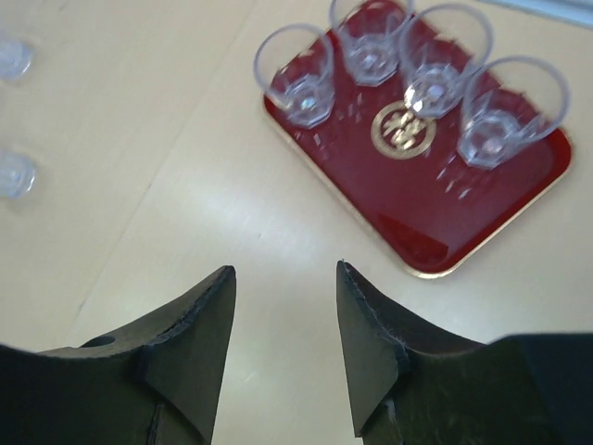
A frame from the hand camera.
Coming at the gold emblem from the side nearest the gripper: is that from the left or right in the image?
Left.

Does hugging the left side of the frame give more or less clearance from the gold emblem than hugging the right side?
More.

